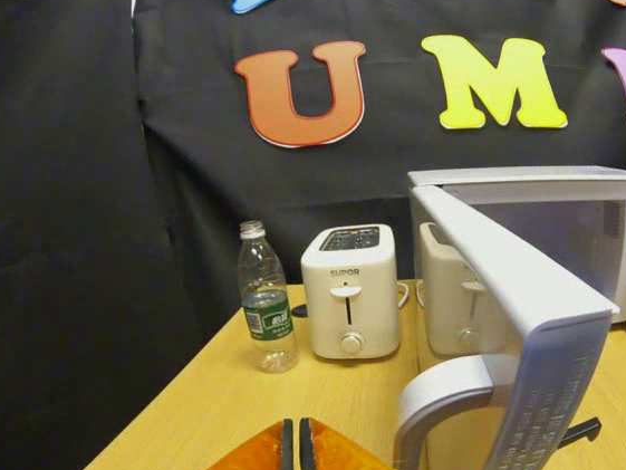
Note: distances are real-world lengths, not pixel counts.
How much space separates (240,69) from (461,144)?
1.799 ft

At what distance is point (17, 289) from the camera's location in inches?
19.26

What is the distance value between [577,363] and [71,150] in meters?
0.808

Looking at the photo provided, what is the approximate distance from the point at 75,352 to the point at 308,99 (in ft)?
2.631

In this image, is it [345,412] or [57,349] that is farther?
[57,349]

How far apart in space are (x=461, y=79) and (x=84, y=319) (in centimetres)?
102.7

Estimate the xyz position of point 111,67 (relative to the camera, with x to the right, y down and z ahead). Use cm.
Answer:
(-46.2, -45.7, 65.0)

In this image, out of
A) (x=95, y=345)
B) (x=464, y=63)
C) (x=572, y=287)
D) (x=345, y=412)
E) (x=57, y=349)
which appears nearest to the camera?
(x=572, y=287)

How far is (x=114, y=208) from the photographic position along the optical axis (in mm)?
685

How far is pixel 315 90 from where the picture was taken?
0.756 m

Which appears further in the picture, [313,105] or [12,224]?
[313,105]

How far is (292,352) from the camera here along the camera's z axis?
17.33 inches

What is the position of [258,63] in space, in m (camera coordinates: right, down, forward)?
(-0.125, -0.467, 0.752)

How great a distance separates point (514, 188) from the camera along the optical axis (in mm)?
357

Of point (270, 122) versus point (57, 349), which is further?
point (270, 122)

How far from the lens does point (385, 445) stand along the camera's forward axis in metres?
0.275

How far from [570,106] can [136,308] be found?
1.192 meters

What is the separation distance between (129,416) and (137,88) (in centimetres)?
91.0

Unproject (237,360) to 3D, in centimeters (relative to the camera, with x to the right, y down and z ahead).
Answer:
(-10.8, 20.1, 47.1)

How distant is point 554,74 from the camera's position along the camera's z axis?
2.185ft

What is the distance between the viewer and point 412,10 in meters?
0.693

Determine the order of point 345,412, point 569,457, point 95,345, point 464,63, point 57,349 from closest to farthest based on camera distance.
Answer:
point 569,457
point 345,412
point 57,349
point 95,345
point 464,63

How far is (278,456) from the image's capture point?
10.2cm
